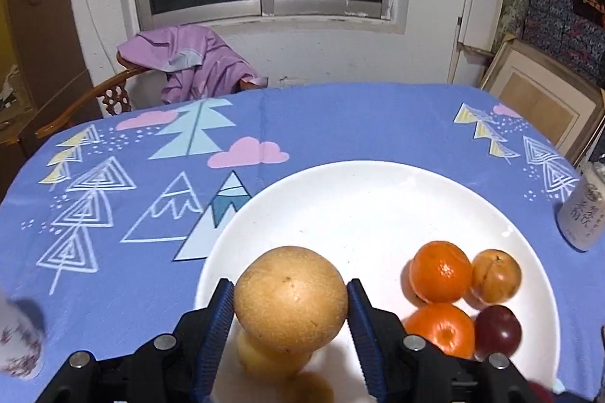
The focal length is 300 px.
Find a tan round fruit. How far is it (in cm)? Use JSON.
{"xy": [291, 292], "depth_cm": 10.4}
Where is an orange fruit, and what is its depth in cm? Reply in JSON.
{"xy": [441, 323], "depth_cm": 13.7}
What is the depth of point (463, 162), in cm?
31.2
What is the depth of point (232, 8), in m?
1.022
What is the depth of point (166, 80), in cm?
104.0
